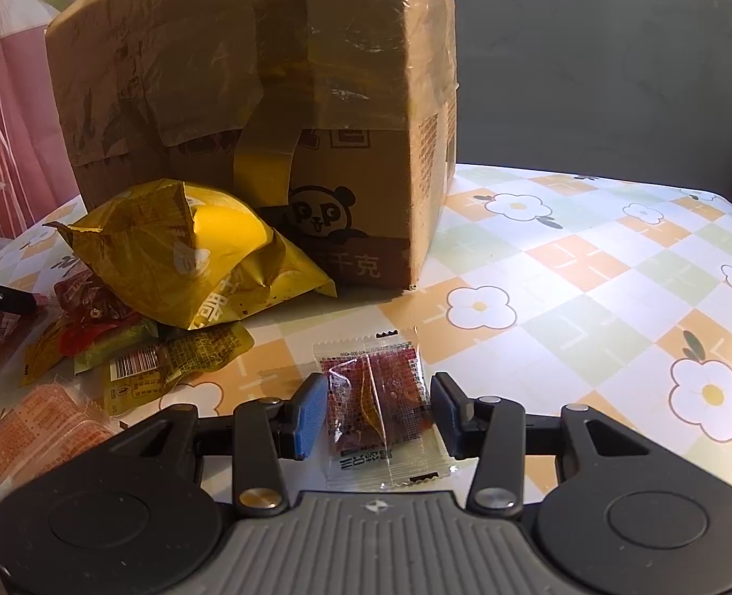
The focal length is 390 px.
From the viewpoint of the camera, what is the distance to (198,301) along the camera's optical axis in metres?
0.18

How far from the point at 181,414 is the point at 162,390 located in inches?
4.34

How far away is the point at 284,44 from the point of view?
0.513 feet

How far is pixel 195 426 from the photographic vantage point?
8.3 centimetres

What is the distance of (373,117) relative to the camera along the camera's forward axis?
17.0cm

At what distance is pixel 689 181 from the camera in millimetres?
1144

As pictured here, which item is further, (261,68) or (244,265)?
(244,265)

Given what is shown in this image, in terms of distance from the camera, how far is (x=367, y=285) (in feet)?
0.76

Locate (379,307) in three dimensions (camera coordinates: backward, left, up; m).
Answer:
(-0.222, -0.007, -0.006)

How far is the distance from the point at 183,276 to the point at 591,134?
1.48 metres

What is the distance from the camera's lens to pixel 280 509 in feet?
0.18

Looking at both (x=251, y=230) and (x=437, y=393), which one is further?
(x=251, y=230)

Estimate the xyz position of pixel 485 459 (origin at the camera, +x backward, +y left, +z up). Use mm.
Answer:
(-69, -22, -31)

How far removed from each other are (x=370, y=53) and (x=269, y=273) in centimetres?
11.9

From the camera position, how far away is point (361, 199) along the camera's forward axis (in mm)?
199

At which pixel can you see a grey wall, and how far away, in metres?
(621,71), 1.007 metres

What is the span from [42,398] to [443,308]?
0.21 m

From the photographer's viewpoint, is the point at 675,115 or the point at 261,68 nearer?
the point at 261,68
